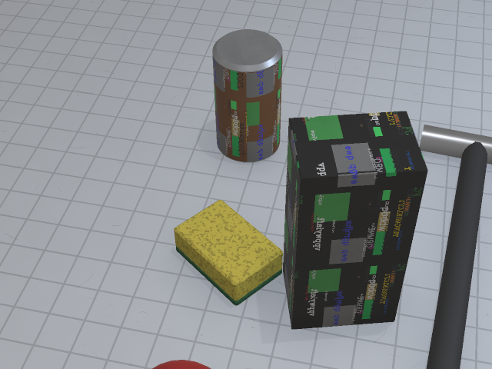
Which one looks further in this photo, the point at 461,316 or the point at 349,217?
the point at 461,316

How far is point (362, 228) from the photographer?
55.5 centimetres

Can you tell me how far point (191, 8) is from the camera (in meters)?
0.99

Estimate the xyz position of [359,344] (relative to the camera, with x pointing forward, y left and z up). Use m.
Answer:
(0.629, -0.093, -0.132)

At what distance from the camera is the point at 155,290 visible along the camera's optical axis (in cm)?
67.0

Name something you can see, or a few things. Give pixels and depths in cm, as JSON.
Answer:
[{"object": "box", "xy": [350, 216], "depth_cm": 54.5}]

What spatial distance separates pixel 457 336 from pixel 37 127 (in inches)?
19.05

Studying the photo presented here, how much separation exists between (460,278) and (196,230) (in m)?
0.23

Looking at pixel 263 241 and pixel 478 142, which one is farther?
pixel 478 142

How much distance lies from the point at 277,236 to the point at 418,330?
0.15m

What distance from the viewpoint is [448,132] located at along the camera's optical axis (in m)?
0.77

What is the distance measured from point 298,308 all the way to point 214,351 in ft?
0.26

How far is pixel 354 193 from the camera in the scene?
52.8 centimetres

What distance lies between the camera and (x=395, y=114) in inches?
22.00

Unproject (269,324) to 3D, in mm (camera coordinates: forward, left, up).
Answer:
(644, -20, -117)

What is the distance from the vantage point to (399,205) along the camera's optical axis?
0.54 m

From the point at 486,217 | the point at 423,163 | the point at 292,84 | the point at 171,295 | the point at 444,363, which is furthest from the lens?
the point at 292,84

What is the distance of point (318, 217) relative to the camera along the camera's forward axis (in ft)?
1.78
